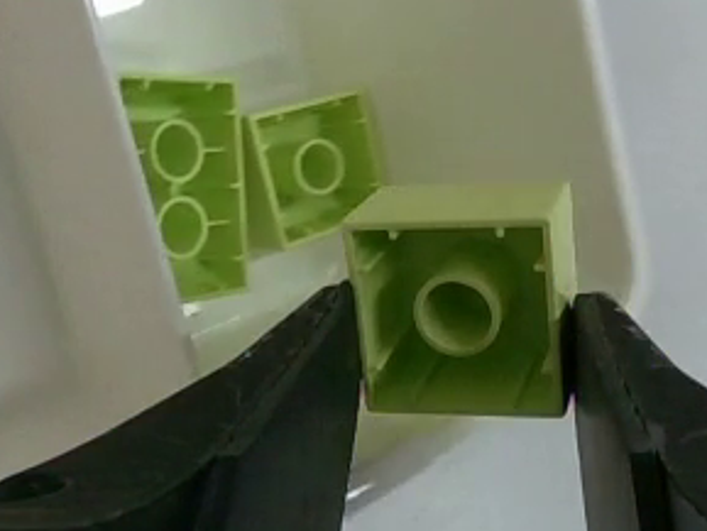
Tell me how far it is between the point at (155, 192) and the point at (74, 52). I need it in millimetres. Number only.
43
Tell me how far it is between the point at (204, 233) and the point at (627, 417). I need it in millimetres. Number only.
129
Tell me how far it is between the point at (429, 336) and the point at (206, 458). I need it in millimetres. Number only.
60
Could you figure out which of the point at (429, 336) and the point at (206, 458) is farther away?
point at (429, 336)
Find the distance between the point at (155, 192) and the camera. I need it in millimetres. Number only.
200
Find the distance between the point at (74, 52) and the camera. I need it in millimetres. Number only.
162
